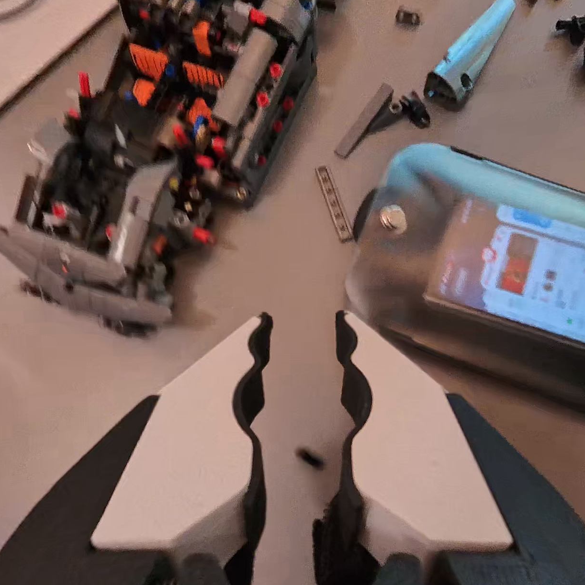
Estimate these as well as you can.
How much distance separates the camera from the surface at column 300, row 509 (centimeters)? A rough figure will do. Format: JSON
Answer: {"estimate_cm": 18}
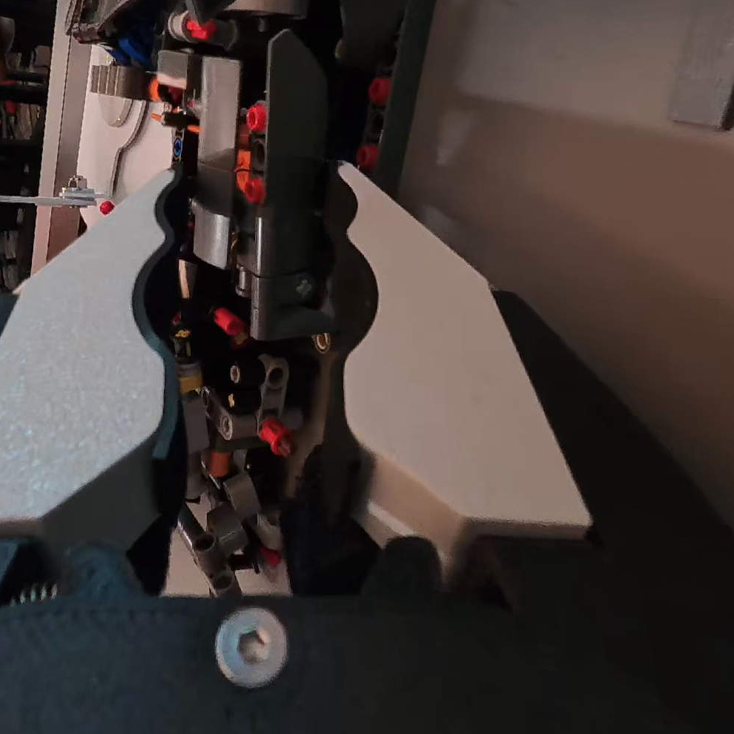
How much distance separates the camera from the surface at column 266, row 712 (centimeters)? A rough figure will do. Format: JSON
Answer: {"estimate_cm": 5}
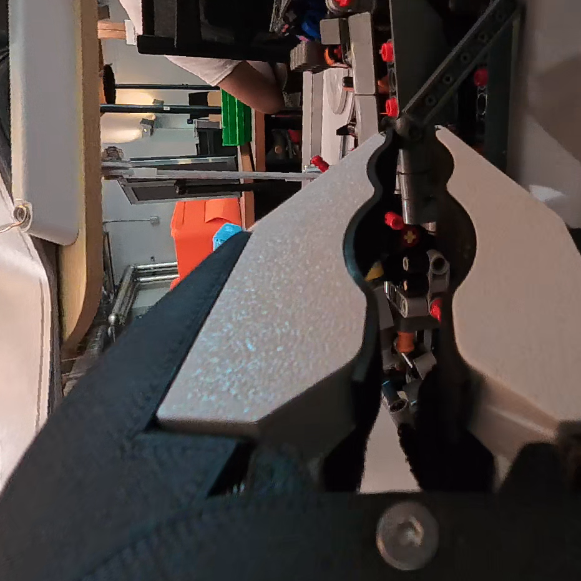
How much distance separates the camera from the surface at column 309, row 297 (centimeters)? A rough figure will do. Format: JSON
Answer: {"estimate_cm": 8}
